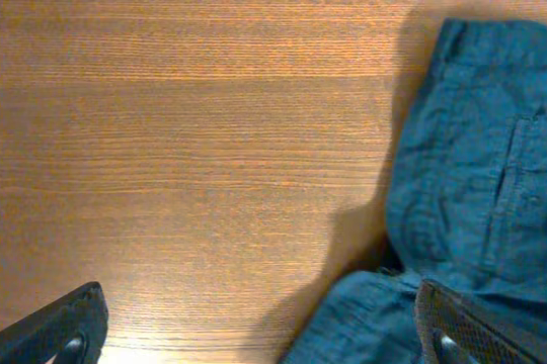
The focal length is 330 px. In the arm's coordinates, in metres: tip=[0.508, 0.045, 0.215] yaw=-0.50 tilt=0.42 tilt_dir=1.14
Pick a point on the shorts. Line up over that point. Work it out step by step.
Shorts: at (486, 202)
Where the gripper would land: (270, 208)
Error right in the picture ~ 0.202 m
Error up in the picture ~ 0.008 m
Picture right, in the arm's axes = (cos(yaw), sin(yaw)) = (cos(-0.50), sin(-0.50)) = (0.878, -0.479)
Picture up, in the arm's axes = (-sin(yaw), cos(yaw)) = (0.479, 0.878)
Move = error right * picture right + error up * picture up = 0.202 * (0.878, -0.479) + 0.008 * (0.479, 0.878) = (0.181, -0.090) m
Goal = tip + move = (0.508, 0.045) + (0.181, -0.090) = (0.689, -0.045) m
Distance to move = sqrt(0.181**2 + (-0.090)**2) = 0.202 m
Lined up before the move (within 0.02 m)? 0.202 >= 0.02, so no
